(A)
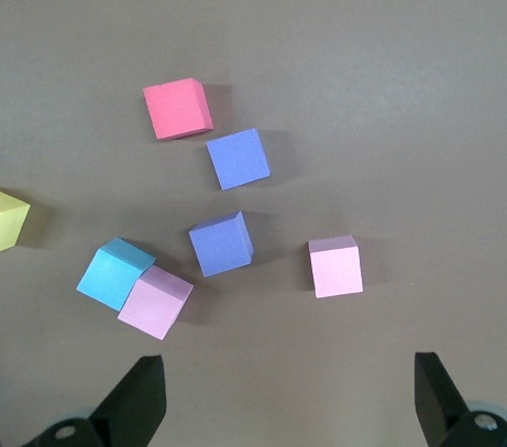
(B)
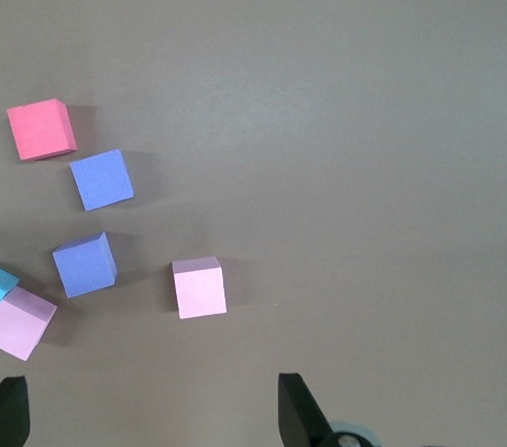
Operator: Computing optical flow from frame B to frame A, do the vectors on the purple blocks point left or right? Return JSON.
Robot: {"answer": "right"}
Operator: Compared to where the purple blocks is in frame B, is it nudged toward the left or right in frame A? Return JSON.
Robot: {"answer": "right"}
